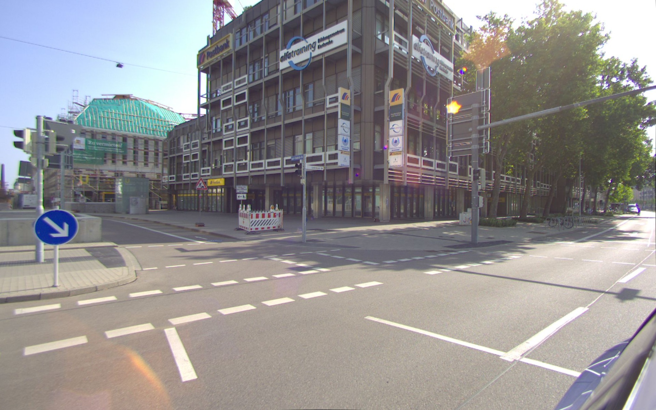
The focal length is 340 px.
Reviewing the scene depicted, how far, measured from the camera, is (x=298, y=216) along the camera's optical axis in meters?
32.4

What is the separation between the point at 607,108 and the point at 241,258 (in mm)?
30871

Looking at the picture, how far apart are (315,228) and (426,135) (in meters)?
15.5

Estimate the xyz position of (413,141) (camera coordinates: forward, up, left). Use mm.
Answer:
(29039, 4921, -7725)

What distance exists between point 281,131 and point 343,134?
7745 mm

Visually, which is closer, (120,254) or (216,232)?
(120,254)

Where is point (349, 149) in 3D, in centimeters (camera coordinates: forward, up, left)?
(2321, 337, -176)

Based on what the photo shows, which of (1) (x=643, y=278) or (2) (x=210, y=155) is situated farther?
(2) (x=210, y=155)

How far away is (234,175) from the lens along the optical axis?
3375 cm

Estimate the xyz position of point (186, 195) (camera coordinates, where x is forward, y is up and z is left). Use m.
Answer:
(49.97, 0.85, 20.22)

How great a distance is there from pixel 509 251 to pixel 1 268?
14.7 metres

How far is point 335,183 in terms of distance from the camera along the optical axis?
31.6 metres

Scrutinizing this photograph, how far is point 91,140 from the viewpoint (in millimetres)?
54837

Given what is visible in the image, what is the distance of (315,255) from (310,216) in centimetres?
2278

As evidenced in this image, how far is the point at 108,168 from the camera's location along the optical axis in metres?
57.3

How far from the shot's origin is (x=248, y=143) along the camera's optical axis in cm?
3230

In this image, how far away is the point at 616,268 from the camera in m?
8.55

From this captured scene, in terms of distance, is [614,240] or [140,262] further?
[614,240]

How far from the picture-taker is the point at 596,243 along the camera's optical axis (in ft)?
48.9

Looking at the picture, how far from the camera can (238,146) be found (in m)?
35.5

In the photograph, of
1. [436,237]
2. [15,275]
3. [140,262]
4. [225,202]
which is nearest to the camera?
[15,275]

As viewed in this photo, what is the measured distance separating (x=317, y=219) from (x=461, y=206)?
17948 millimetres

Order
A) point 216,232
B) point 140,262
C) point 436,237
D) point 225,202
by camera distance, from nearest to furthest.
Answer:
1. point 140,262
2. point 436,237
3. point 216,232
4. point 225,202
